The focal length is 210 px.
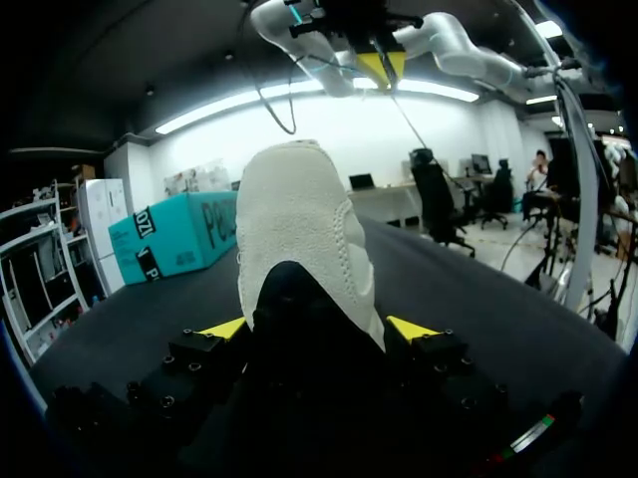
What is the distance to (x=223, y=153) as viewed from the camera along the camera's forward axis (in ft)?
9.397

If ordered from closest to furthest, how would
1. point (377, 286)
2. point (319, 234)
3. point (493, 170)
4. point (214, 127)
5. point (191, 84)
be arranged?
point (319, 234) < point (377, 286) < point (191, 84) < point (214, 127) < point (493, 170)

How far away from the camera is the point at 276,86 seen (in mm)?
2258

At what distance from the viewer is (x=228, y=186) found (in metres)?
2.732

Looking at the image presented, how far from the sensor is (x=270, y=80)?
7.324 ft

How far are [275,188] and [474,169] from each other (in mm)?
4645

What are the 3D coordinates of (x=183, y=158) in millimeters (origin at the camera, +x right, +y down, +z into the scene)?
(-2296, -1449, 2817)

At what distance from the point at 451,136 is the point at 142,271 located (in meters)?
4.557

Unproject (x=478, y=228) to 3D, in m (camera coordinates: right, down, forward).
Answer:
(2.387, -0.238, 2.517)

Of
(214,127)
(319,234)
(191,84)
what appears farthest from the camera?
(214,127)

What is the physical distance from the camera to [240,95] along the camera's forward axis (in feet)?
7.354

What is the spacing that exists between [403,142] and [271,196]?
3708 mm

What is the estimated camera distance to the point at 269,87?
88.89 inches

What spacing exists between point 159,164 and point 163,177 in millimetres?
285

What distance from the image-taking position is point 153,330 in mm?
171

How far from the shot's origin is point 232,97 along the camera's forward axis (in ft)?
7.299

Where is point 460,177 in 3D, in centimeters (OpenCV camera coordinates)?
(251.8, -119.4, 303.2)

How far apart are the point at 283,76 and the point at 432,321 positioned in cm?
327.7

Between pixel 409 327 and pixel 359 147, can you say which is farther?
pixel 359 147

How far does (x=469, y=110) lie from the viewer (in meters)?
2.959

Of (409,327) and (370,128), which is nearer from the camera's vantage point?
(409,327)

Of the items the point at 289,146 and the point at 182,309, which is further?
the point at 182,309

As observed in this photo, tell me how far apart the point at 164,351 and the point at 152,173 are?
4200 mm
